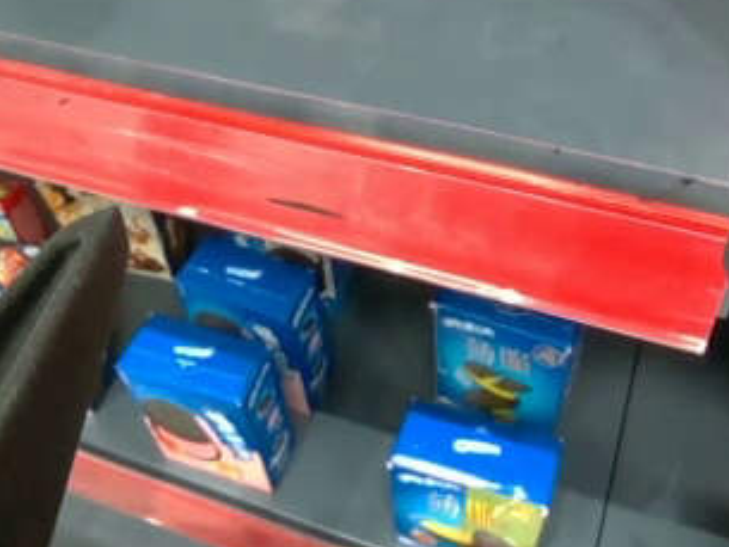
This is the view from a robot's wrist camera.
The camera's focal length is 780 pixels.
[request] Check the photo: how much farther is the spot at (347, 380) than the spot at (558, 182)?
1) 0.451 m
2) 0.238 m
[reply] 1)
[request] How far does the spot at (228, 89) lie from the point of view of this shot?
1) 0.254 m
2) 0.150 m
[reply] 1)
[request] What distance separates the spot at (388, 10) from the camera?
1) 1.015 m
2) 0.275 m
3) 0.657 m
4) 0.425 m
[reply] 2)
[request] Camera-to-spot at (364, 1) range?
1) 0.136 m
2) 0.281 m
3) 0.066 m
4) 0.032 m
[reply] 2)
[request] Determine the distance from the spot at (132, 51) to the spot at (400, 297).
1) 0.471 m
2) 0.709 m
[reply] 1)
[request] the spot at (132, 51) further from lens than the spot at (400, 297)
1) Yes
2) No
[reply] 2)
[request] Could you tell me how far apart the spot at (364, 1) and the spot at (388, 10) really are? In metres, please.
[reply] 0.012 m
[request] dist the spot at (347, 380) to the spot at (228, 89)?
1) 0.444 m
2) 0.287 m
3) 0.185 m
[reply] 1)
